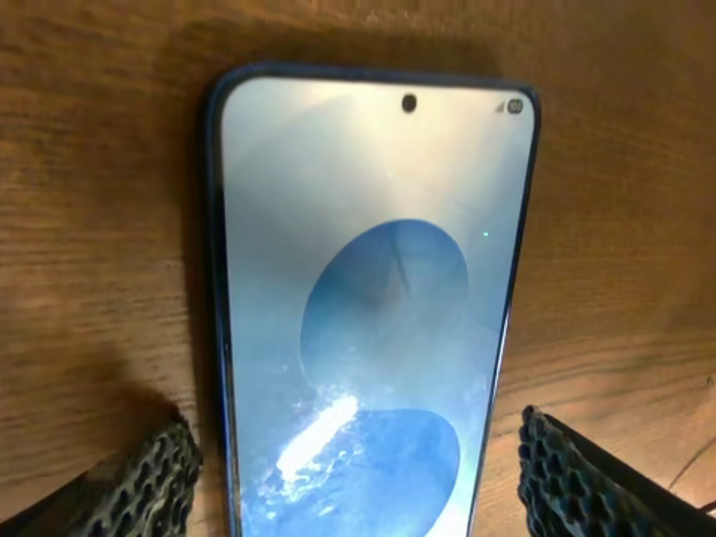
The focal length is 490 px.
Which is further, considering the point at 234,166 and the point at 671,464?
the point at 671,464

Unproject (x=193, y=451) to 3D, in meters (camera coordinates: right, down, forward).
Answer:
(-0.026, 0.029, 0.076)

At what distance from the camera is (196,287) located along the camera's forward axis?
3.53 inches

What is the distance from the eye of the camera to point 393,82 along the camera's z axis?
90 millimetres

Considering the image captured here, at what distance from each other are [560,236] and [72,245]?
126mm

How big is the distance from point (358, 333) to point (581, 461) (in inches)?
1.89

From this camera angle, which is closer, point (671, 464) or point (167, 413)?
point (167, 413)

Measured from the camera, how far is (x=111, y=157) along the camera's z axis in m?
0.076

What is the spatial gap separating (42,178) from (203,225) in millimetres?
25

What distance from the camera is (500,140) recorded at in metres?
0.108

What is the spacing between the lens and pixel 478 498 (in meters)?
0.166

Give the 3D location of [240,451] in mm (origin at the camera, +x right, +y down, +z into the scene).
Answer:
(-23, 37, 97)

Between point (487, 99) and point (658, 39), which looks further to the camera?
point (658, 39)

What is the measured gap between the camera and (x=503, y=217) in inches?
4.53

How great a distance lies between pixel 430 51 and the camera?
101 mm

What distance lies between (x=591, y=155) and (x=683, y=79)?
0.049 metres

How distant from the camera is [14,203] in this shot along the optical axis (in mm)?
71

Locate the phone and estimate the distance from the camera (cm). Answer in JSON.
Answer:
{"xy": [360, 485], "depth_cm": 11.8}
